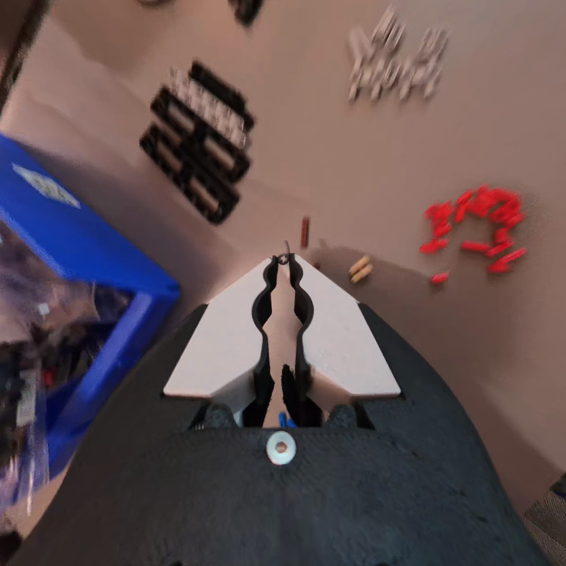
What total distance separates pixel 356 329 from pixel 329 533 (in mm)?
54

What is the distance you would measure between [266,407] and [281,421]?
0.052ft

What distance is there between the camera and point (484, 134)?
6.39 inches

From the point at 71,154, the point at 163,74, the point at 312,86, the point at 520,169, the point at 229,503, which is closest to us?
the point at 229,503

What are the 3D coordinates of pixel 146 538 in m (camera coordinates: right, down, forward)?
(-0.022, 0.041, 0.038)

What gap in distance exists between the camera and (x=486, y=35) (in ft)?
0.526

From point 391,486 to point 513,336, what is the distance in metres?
0.182

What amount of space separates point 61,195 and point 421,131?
0.295 m

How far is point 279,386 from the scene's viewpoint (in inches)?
7.80

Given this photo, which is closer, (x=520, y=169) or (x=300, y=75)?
(x=520, y=169)

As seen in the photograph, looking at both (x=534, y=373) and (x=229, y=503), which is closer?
(x=229, y=503)

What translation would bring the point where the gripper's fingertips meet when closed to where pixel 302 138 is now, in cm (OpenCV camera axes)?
(1.5, -10.0, 3.7)

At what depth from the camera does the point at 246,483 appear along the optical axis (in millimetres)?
44

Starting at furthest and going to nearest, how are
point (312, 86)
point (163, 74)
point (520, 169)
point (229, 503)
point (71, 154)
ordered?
1. point (71, 154)
2. point (163, 74)
3. point (312, 86)
4. point (520, 169)
5. point (229, 503)

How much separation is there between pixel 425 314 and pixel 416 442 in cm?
14.2

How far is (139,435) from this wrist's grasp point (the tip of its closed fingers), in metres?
0.114

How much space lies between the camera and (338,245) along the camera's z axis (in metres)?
0.185

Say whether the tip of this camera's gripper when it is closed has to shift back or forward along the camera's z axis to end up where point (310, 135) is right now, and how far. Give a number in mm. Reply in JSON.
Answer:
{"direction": "forward", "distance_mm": 36}

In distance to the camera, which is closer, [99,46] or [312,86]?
[312,86]

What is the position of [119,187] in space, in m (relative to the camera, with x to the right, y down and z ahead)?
(-0.156, -0.091, 0.226)

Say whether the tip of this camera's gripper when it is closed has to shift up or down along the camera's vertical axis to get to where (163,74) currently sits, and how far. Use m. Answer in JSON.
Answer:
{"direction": "up", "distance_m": 0.171}

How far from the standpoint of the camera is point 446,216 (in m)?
0.163

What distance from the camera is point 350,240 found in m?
0.183

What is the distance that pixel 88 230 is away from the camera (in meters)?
0.178

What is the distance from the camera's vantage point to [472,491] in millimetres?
46

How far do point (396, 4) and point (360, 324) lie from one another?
0.238m

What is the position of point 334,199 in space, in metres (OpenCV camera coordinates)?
(0.040, -0.065, 0.185)
